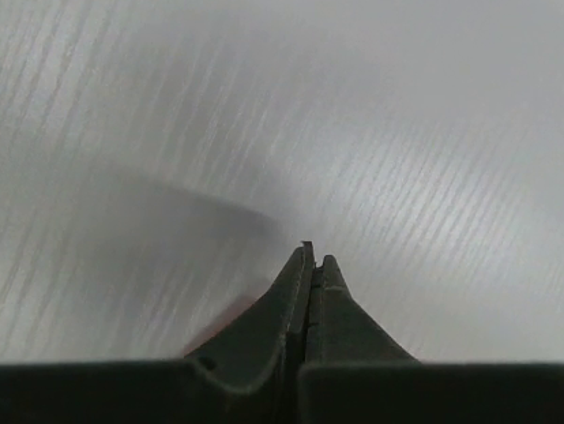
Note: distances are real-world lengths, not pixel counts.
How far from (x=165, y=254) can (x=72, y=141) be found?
4.0 cm

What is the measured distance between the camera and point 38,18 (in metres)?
0.142

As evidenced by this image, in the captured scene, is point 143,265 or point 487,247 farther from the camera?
point 487,247

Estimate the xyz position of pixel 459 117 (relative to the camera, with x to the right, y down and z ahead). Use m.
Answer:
(0.059, -0.031, 0.171)

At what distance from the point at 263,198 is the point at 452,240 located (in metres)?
0.068

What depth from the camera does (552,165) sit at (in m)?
0.182

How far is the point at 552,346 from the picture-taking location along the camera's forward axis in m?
0.197

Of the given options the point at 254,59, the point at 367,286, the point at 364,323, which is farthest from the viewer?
the point at 367,286

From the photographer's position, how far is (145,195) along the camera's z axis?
0.512 feet

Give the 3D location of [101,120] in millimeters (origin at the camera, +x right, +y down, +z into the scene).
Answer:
(-49, -25, 150)

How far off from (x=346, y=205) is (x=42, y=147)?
0.088 metres

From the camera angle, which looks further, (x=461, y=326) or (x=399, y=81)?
(x=461, y=326)

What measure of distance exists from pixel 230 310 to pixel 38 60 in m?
0.087

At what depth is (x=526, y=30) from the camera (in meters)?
0.170

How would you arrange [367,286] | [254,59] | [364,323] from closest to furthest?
[364,323] < [254,59] < [367,286]

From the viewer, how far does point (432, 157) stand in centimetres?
17.2

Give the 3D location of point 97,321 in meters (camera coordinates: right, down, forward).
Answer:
(-0.053, 0.031, 0.161)

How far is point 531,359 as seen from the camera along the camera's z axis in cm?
19.6

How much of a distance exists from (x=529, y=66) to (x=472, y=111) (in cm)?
2.6

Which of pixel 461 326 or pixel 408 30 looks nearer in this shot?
pixel 408 30

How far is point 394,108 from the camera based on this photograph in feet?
0.544

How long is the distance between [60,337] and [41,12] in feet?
0.290

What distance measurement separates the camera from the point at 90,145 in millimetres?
151
